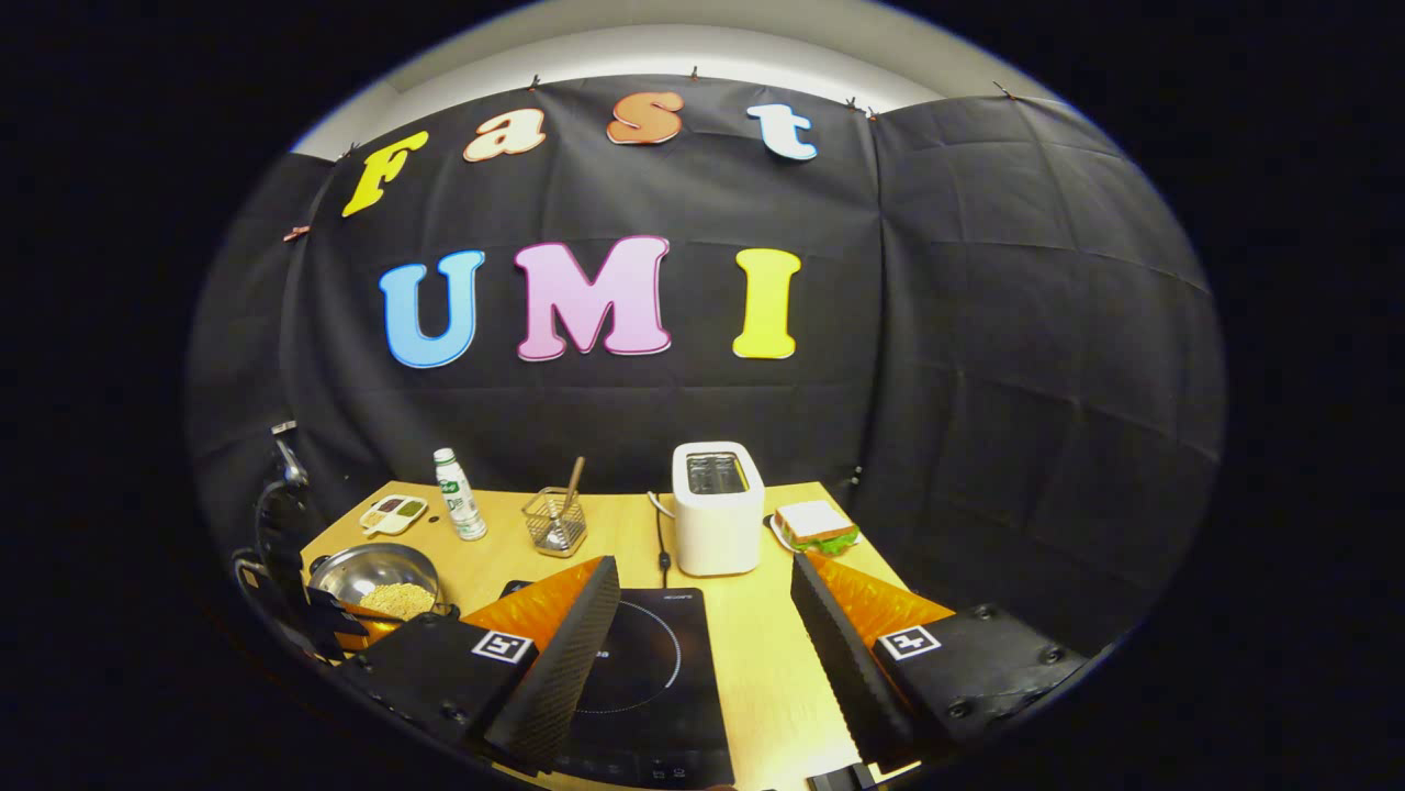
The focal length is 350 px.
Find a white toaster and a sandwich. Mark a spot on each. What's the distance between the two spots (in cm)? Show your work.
White toaster: at (719, 490), depth ≈ 48.7 cm
Sandwich: at (817, 528), depth ≈ 52.4 cm
Offset across the image ≈ 18.8 cm
Depth offset = 52.4 - 48.7 = 3.7 cm
Total distance = sqrt(offset across the image^2 + depth offset^2) = sqrt(18.8^2 + 3.7^2) = 19.2 cm
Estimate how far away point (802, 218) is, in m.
0.906
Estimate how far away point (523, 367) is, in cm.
81.6
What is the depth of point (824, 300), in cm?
97.6
